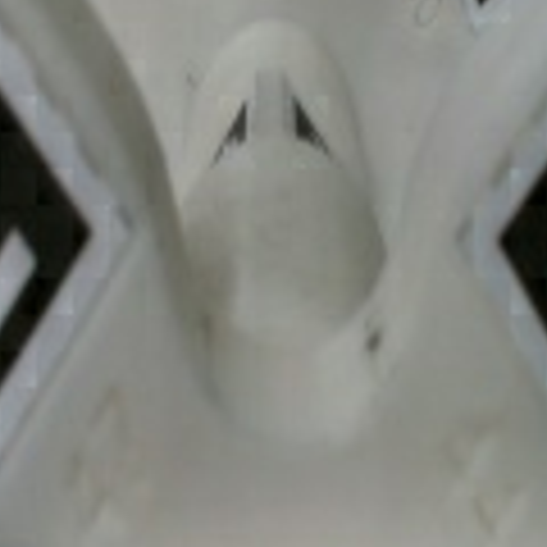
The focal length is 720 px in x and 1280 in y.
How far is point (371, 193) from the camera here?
180 millimetres

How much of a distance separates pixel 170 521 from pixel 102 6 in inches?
4.57

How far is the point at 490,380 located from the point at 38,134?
44 millimetres

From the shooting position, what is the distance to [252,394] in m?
0.074

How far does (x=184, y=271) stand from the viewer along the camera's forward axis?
7.3 centimetres

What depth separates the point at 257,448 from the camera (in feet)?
0.234

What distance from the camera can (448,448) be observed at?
72mm

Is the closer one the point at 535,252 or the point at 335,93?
the point at 535,252

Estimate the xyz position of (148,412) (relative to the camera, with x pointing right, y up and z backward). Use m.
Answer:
(-0.012, -0.008, -0.070)

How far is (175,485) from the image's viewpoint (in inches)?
2.81

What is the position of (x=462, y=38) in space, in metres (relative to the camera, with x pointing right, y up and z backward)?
(0.045, 0.032, -0.173)

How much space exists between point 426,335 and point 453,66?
0.113 meters

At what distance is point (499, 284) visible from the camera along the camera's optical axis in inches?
2.66

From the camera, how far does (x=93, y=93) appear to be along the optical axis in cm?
6.5

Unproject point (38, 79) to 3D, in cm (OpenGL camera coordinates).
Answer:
(-2.1, 1.0, -6.3)

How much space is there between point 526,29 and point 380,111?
11.2 cm

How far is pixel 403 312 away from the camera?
0.071 metres

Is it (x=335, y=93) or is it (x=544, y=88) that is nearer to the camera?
(x=544, y=88)

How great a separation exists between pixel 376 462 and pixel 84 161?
0.032 metres

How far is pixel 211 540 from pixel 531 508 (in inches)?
1.25

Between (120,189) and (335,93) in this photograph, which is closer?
(120,189)
